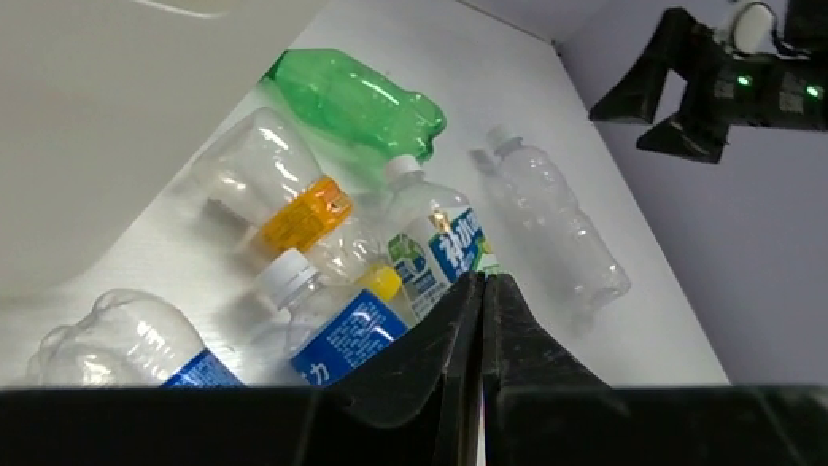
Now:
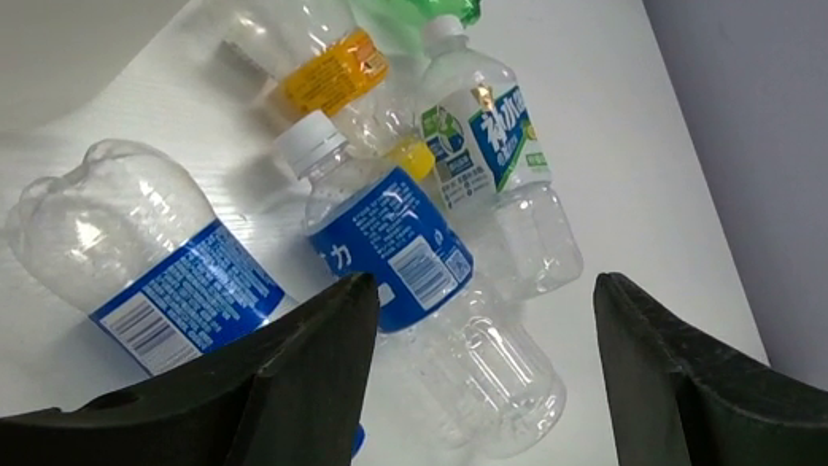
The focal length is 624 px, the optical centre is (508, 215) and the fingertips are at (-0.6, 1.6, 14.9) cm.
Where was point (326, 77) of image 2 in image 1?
[298, 219]
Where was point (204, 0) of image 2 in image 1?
[191, 168]
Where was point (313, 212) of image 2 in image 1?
[293, 338]
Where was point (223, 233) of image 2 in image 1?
[211, 359]
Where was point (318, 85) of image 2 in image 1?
[292, 226]
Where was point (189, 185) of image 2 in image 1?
[182, 322]
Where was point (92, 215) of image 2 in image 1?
[98, 357]
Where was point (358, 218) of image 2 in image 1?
[331, 337]
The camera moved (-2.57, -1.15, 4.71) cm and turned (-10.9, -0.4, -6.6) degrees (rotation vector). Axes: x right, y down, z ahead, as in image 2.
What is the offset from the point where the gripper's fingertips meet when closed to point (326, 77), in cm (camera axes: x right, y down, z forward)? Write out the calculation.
Match in image 1: (298, 219)
Lens distortion: small
Without the rotation = (298, 219) rotated by (10.9, 0.4, 6.6) degrees = (306, 75)
Disparity in x = 306 - 326 = -20 px
Pixels from centre = 306 - 508 = -202 px
Depth = (focal length * move right - pixels from centre * move ahead) / disparity = (624 * (-2.57) - (-202) * 4.71) / (-20) = (-1603.68 - (-951.42)) / (-20) = -652.26 / (-20) = 32.6 cm
Right of the camera = (x - centre x) * depth / focal length = (326 - 508) * 32.6 / 624 = -9.5 cm
Down from the camera = (y - centre y) * depth / focal length = (77 - 215) * 32.6 / 624 = -7.2 cm
Offset = (right, down, depth) - fingertips = (-9.5, -7.2, 32.6) - (-0.6, 1.6, 14.9) = (-8.9, -8.8, 17.7) cm
Between the fingers? no
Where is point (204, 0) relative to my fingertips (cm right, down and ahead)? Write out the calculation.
Match in image 1: (191, 168)
Lens distortion: small
Without the rotation = (191, 168) rotated by (10.9, 0.4, 6.6) degrees = (199, 8)
Disparity in y = 8 - 0 = 8 px, too small to triangulate
Depth: about 30.5 cm
Right of the camera: about -15.0 cm
Down from the camera: about -10.6 cm
Offset = (right, down, depth) - fingertips = (-15.0, -10.6, 30.5) - (-0.6, 1.6, 14.9) = (-14.4, -12.2, 15.6) cm
Between the fingers? no
